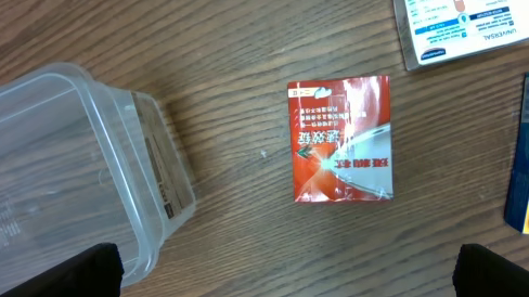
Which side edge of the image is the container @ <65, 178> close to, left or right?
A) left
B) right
A) left
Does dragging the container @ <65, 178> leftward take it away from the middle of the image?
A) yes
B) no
A) yes
